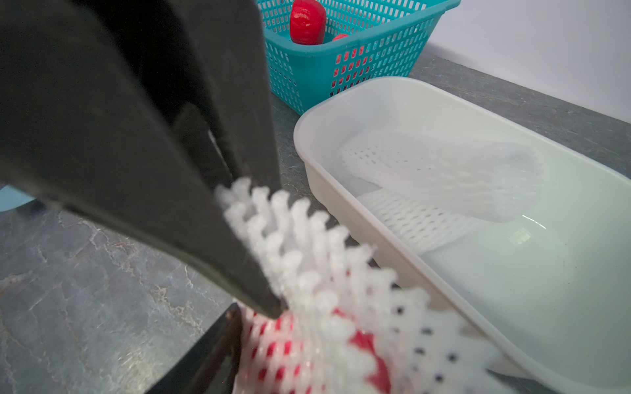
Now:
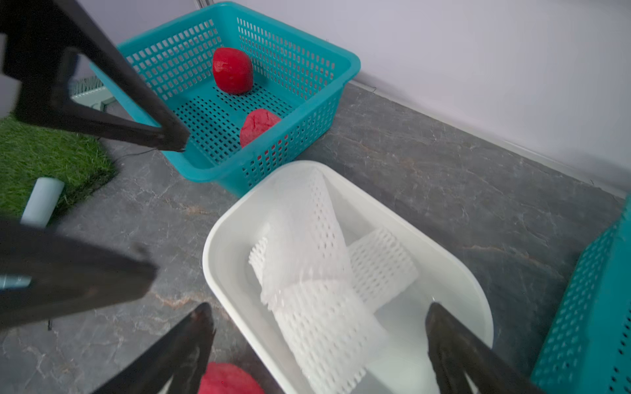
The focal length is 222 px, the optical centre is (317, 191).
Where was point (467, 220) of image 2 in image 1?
hidden
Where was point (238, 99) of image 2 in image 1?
hidden
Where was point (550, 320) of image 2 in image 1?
out of view
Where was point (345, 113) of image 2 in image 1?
[419, 72]
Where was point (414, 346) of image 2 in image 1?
[535, 286]
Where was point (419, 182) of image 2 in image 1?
hidden
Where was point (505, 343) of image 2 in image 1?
out of view
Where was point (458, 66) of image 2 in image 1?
[559, 24]
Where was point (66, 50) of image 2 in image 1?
moved
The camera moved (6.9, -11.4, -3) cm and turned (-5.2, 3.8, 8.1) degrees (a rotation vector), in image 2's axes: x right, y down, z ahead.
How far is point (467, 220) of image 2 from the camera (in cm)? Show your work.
Match in image 1: hidden, so can't triangulate
Depth ≈ 28.5 cm
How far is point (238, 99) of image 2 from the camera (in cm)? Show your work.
Match in image 1: hidden, so can't triangulate
Depth ≈ 42.7 cm
